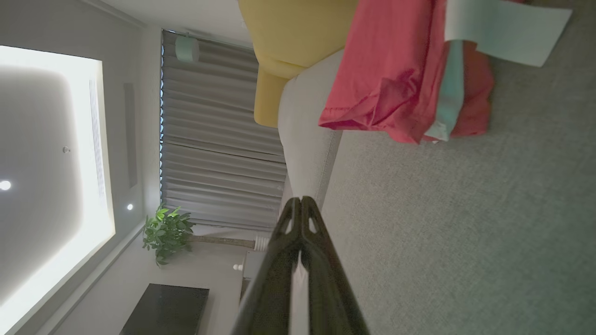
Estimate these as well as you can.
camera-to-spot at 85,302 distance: 7.9 ft
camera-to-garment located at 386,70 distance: 0.5 ft
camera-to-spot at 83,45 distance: 6.9 ft
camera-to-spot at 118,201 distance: 10.4 ft
